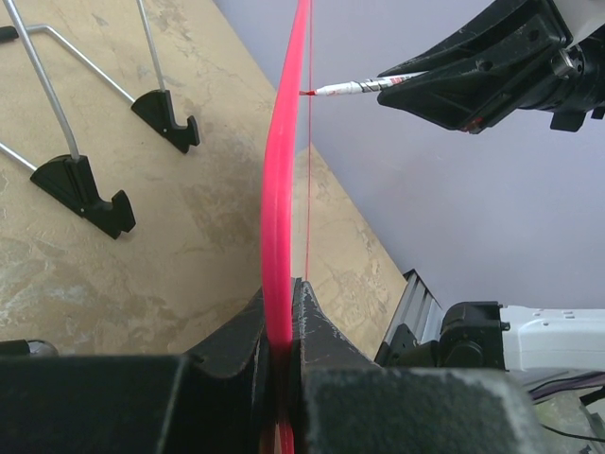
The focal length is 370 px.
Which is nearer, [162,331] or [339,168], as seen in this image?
[162,331]

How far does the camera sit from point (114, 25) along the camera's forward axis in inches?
16.89

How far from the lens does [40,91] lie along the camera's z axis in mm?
307

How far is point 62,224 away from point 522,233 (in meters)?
0.672

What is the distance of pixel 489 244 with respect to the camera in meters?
0.670

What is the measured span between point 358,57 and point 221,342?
2.194 feet

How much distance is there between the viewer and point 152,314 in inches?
11.03

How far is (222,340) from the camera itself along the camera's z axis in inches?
3.27

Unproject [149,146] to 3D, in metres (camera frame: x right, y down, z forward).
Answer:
(-0.161, -0.085, 0.373)

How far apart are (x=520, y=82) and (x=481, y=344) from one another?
26.7cm

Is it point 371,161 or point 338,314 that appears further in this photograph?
point 371,161

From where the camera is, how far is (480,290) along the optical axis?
70.1cm

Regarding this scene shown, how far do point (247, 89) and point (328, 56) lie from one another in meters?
0.171

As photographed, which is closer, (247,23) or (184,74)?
(184,74)

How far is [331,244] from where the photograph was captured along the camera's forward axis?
55.7 cm

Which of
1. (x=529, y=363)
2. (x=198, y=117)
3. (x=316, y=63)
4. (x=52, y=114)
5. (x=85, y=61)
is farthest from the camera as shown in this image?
(x=316, y=63)

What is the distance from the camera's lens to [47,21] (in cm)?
35.5

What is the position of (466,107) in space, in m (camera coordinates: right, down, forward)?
(0.131, -0.102, 0.304)

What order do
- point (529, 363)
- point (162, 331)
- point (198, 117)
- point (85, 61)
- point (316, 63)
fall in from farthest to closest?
point (316, 63) → point (198, 117) → point (529, 363) → point (85, 61) → point (162, 331)

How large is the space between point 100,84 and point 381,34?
0.468m

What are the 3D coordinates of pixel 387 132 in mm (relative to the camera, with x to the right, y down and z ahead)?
(143, -177, 672)

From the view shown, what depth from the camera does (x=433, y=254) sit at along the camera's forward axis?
71.2 centimetres

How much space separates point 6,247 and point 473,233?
0.663 metres
